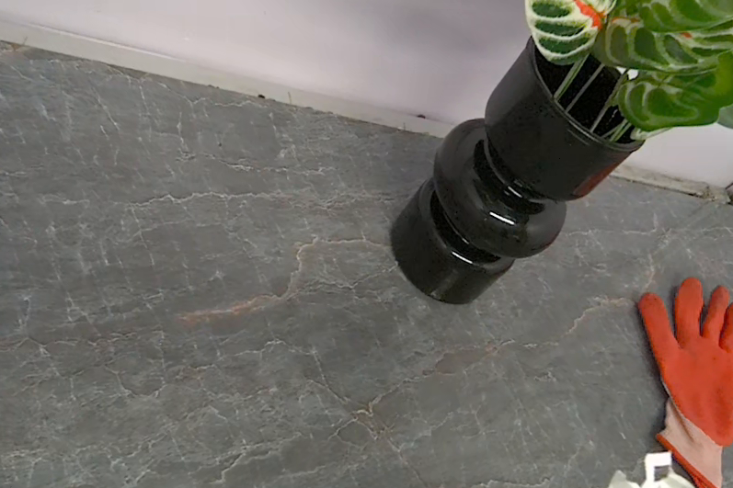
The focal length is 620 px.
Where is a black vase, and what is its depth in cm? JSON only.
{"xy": [517, 161], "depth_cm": 37.4}
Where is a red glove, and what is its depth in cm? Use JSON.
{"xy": [701, 357], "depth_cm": 58.6}
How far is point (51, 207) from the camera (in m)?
0.379
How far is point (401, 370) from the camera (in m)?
0.440
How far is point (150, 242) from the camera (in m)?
0.399
